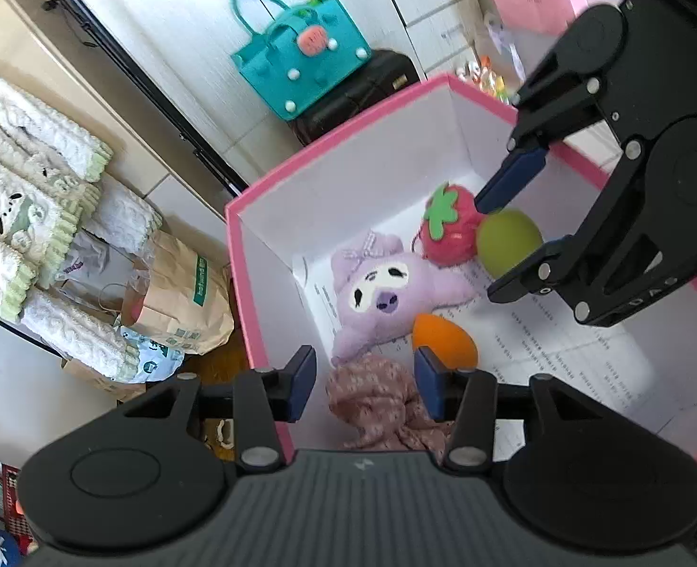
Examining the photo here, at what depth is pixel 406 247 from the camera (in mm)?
300

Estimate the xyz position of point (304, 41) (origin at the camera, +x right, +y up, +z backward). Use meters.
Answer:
(-0.102, 0.534, -0.650)

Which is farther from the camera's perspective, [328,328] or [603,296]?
[328,328]

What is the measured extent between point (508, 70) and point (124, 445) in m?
1.362

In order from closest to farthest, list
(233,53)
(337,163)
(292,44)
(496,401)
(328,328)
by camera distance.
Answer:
(496,401), (337,163), (328,328), (292,44), (233,53)

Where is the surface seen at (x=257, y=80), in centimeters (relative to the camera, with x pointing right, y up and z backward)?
(-20.7, 44.9, -67.8)

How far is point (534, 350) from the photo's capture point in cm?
21.2

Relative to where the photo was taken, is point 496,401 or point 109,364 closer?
point 496,401

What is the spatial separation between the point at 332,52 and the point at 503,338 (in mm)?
776

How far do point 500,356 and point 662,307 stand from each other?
0.115 meters

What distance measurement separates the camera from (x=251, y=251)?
25.4 cm

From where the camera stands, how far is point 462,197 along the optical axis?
0.257 m

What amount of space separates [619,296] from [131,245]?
1.169 meters

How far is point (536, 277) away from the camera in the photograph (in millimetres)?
141

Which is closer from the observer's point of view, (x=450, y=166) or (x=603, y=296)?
(x=603, y=296)

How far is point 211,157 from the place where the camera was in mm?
829

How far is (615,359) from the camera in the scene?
17.9 centimetres

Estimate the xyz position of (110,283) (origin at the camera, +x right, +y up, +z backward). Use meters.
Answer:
(-0.885, -0.008, -1.105)

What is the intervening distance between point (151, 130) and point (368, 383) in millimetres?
1128

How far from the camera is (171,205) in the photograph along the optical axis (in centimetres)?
106.7

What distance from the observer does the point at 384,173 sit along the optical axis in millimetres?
283

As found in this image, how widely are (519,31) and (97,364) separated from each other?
1553 mm

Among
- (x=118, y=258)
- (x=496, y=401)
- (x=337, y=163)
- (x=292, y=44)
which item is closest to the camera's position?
(x=496, y=401)
